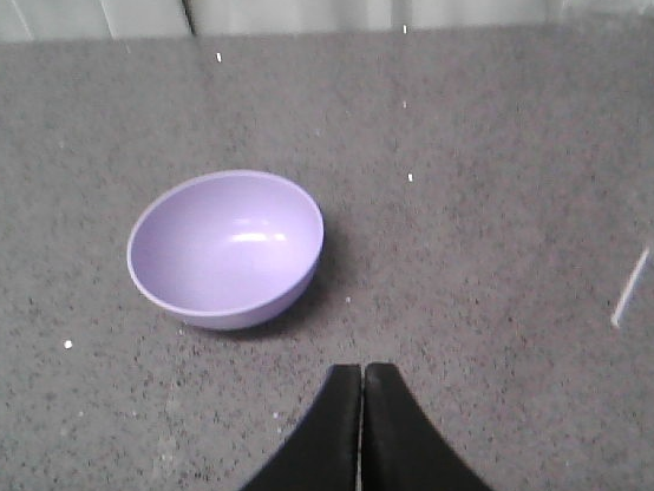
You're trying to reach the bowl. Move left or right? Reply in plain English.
Should be left.
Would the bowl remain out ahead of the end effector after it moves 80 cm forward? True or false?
False.
